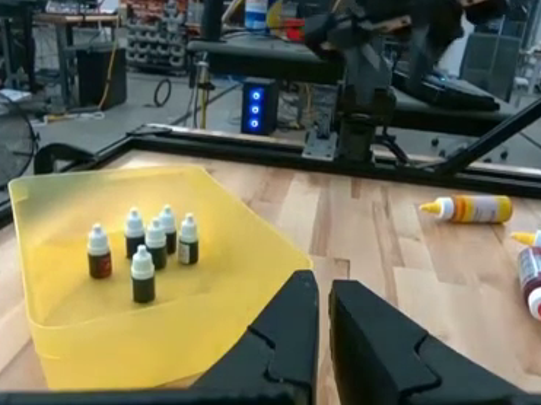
### Which is at less depth: the surface at (x=174, y=69) or the yellow tray at (x=101, y=327)?
Should be the yellow tray at (x=101, y=327).

### Which one's nearer, the surface at (x=10, y=303) or the surface at (x=378, y=75)?
The surface at (x=10, y=303), by the look of it.

### The surface at (x=378, y=75) to the yellow tray at (x=101, y=327), how far?
I'd say 55.8 cm.

### Tell me how far it is between the surface at (x=435, y=347) and the surface at (x=174, y=69).
I get 510.8 cm.

### Estimate how far from the lens the surface at (x=391, y=246) is.
That's 62.3 cm.

